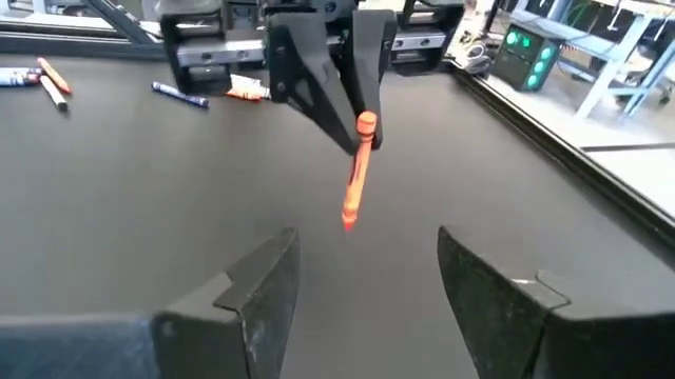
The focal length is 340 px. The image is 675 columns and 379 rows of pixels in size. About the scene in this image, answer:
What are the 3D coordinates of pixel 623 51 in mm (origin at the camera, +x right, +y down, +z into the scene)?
(2123, -1011, 2489)

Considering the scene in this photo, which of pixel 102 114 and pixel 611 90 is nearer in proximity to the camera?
pixel 102 114

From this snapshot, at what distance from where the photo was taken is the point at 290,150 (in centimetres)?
36.1

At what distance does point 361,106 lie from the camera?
175 mm

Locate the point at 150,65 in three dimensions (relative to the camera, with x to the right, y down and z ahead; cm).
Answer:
(-26.1, -17.5, 48.2)

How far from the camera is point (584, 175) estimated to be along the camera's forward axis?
387mm

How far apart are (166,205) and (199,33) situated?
14.8 centimetres

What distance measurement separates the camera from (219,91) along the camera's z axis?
210 millimetres

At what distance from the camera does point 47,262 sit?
22.1cm

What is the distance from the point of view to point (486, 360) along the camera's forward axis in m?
0.080

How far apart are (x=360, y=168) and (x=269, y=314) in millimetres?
109

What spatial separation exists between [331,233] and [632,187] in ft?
1.073

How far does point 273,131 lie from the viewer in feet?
1.269

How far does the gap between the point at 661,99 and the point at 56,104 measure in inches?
174.82

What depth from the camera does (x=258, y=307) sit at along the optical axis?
2.60 inches

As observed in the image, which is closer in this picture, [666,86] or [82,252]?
[82,252]

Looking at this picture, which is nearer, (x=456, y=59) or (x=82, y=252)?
(x=82, y=252)

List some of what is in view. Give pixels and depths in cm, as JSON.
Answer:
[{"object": "orange crayon", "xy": [357, 173], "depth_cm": 17.2}]
